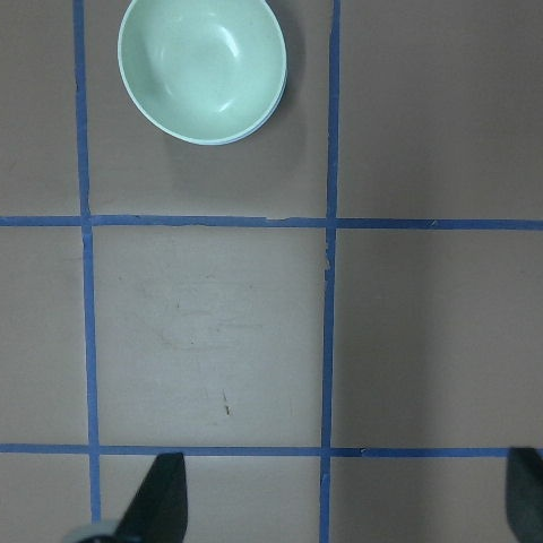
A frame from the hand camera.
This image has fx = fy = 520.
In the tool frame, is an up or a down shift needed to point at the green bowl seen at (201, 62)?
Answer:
Up.
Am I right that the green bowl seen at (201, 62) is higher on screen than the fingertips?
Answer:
Yes.
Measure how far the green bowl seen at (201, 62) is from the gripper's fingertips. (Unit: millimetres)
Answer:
About 429mm.
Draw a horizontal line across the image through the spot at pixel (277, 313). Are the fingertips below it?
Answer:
Yes.
